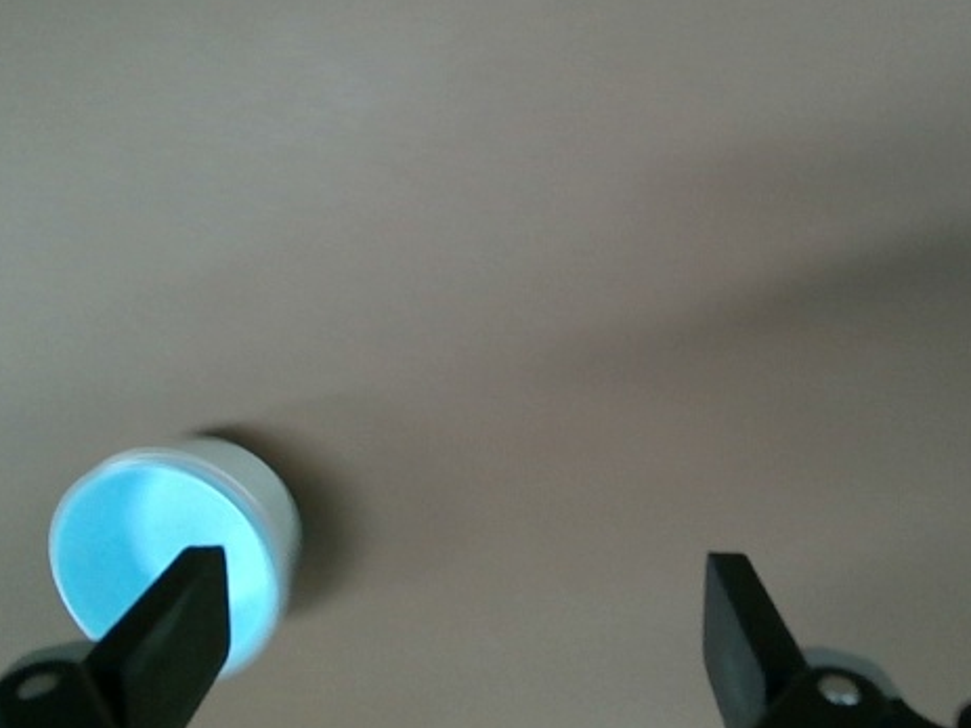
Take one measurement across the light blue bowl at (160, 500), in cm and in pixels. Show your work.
Real span ≈ 12.5 cm
Edges: (57, 511), (290, 576)
Apparent span = √((290 − 57)² + (576 − 511)²) = 242 px
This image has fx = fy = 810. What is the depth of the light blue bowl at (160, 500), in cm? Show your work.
Depth = focal length × real span ÷ apparent span = 810 × 12.5 ÷ 242 = 41.8 cm
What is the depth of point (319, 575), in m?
0.46
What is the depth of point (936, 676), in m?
0.43
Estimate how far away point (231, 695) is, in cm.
48.7
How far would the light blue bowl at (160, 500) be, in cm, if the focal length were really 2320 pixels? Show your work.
Depth = focal length × real span ÷ apparent span = 2320 × 12.5 ÷ 242 = 119.8 cm
